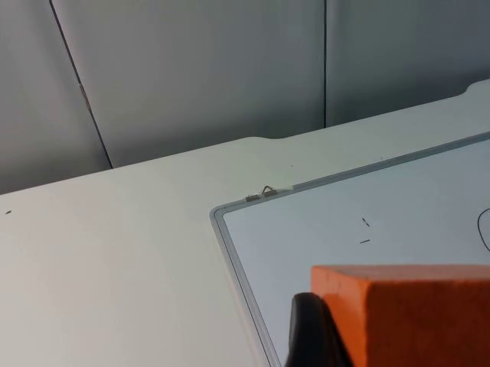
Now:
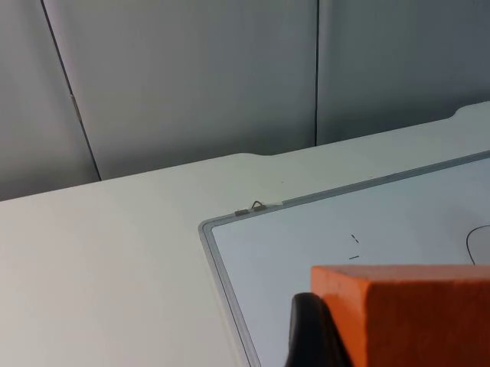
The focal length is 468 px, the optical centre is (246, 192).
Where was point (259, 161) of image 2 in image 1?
[268, 145]
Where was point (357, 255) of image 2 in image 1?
[368, 239]
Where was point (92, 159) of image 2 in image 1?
[102, 147]
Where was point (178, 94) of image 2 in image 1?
[185, 79]
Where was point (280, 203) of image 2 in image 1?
[291, 188]
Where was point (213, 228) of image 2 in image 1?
[225, 215]
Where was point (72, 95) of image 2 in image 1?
[80, 84]
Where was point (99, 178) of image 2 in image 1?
[110, 165]
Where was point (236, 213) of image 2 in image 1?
[247, 199]
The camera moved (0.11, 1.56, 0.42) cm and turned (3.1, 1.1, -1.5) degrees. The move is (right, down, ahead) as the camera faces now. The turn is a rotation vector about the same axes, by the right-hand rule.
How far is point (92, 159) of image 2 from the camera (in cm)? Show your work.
Same point in image 1: (102, 147)
Lens distortion: small
With the camera's turn undone = (102, 147) rotated by (-3.1, -1.1, 1.5) degrees = (94, 168)
Shift in y = 168 - 159 = 9 px, too small to triangulate
Depth ~ 81.6 cm
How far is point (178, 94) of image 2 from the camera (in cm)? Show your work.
Same point in image 1: (185, 79)
Lens distortion: small
With the camera's turn undone = (185, 79) rotated by (-3.1, -1.1, 1.5) degrees = (179, 104)
Shift in y = 104 - 94 = 10 px
Pixels from centre = 104 - 192 = -88 px
Depth = (focal length * move down - pixels from centre * move ahead) / shift = (468 * 1.56 - (-88) * 0.42) / 10 = (730.08 - (-36.96)) / 10 = 767.04 / 10 = 76.7 cm
